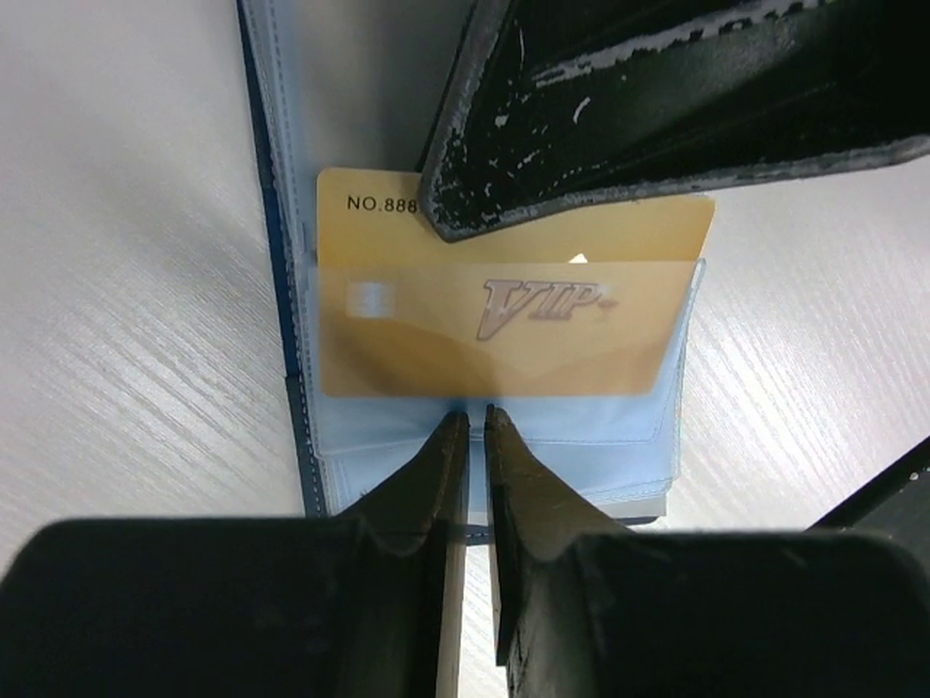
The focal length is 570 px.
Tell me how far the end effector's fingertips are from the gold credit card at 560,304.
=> roughly 3.8 centimetres
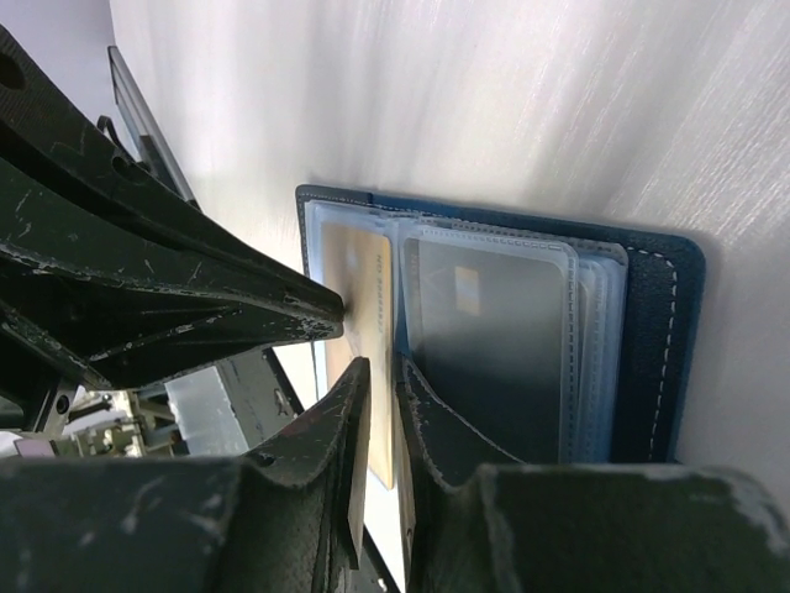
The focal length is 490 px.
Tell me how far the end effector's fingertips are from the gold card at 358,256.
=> roughly 3.6 centimetres
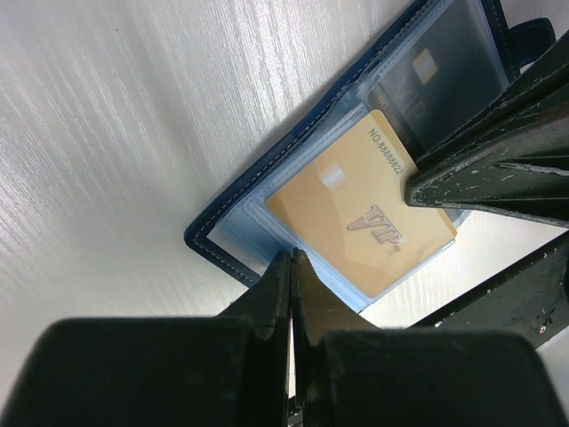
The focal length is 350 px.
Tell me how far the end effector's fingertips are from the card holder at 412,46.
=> roughly 9.5 centimetres
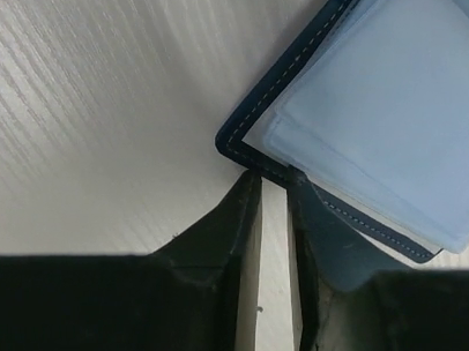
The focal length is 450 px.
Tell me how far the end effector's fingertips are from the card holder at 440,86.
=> roughly 6.0 centimetres
